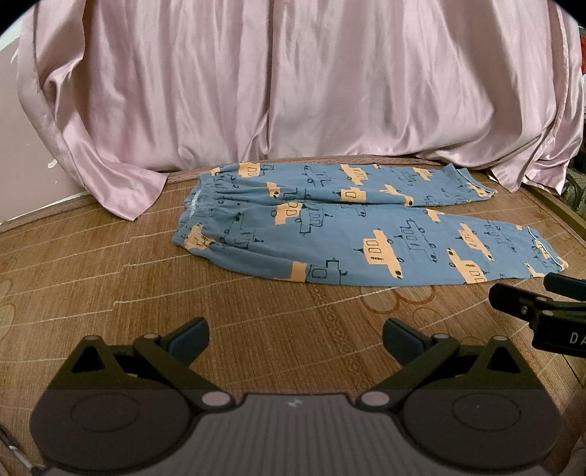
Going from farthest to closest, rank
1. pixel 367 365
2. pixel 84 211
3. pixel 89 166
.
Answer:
1. pixel 84 211
2. pixel 89 166
3. pixel 367 365

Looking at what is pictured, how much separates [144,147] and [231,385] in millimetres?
465

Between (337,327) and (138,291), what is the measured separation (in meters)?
0.22

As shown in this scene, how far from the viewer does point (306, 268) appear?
0.30 metres

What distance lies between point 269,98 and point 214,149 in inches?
6.19

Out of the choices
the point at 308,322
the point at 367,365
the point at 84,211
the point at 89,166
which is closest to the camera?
the point at 367,365

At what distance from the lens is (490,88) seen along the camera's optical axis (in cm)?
45.6

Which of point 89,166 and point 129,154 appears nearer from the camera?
point 89,166

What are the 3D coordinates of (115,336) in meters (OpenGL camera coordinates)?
(-0.179, -0.081, -0.214)

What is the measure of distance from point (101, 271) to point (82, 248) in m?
0.08

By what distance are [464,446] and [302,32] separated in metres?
0.60

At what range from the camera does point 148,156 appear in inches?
17.71

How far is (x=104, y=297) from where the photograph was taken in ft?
0.82

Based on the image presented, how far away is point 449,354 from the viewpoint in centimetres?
7.5

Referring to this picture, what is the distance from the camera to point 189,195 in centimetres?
40.9

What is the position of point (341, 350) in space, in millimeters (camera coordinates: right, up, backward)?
(38, -84, -225)

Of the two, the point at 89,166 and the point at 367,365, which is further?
the point at 89,166

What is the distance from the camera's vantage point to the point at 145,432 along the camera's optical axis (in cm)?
4.1

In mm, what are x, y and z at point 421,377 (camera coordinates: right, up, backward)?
(35, -35, -66)

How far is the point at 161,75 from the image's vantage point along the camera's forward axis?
0.37 m

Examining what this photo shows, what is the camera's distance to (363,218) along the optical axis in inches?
15.67

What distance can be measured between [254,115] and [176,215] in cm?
27.5

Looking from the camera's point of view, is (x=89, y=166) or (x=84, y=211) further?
(x=84, y=211)
